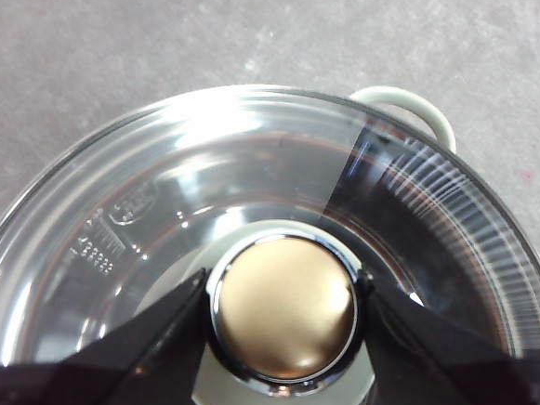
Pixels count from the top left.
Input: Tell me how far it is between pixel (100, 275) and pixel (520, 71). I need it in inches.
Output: 16.6 inches
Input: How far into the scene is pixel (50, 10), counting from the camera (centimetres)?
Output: 41.8 centimetres
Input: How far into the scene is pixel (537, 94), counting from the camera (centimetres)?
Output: 40.2 centimetres
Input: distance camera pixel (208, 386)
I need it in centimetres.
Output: 12.8 centimetres
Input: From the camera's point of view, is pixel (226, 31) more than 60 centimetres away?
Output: No
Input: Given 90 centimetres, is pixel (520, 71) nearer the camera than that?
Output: Yes
